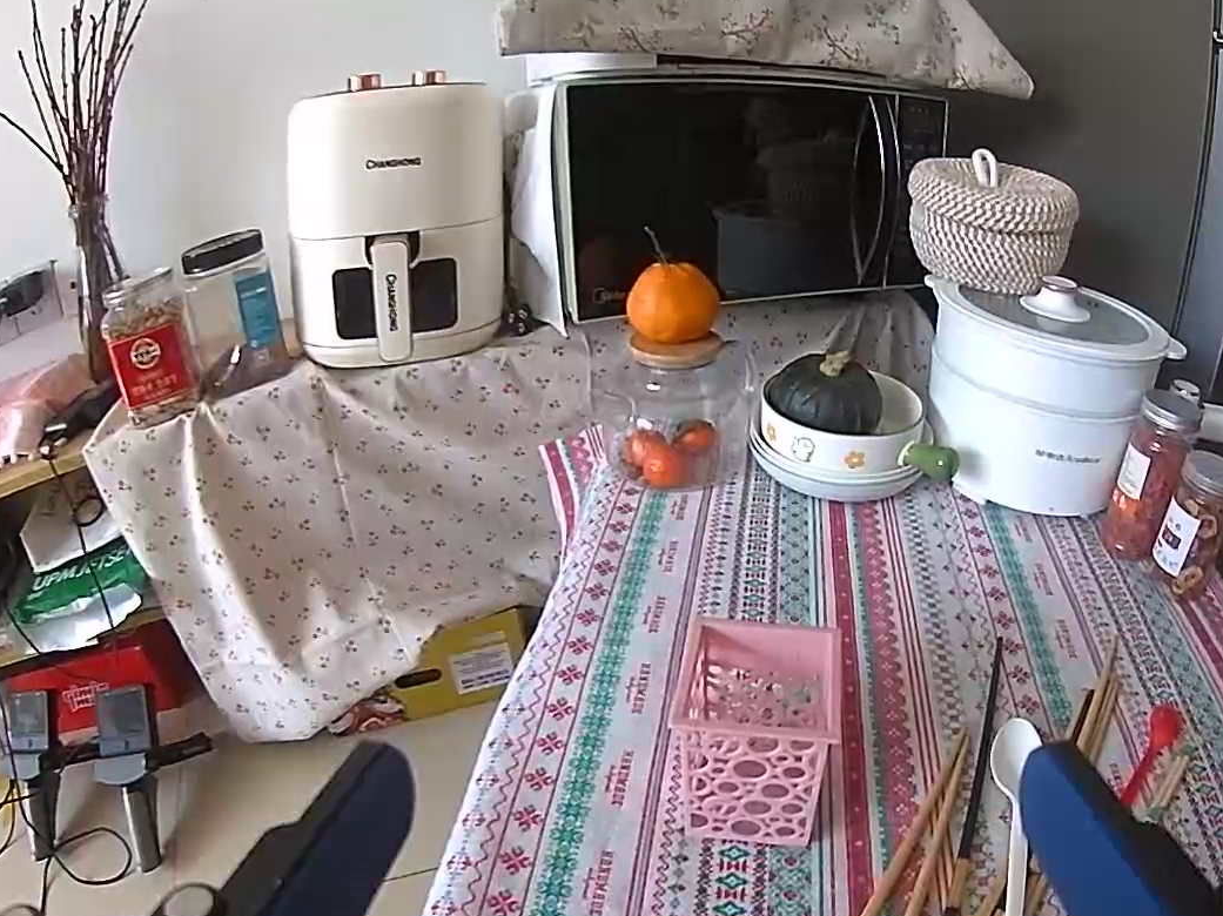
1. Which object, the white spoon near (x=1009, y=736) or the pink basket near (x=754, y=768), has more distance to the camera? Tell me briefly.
Looks like the white spoon.
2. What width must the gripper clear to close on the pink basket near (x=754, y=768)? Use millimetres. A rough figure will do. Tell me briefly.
75 mm
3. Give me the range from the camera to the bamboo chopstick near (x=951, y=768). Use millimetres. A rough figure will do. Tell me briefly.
Estimated at 401 mm.
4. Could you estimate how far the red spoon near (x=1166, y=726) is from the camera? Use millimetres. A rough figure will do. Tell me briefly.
The red spoon near (x=1166, y=726) sits about 410 mm away.
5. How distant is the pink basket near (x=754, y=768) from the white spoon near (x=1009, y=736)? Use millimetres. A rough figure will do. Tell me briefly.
Around 182 mm, point to point.
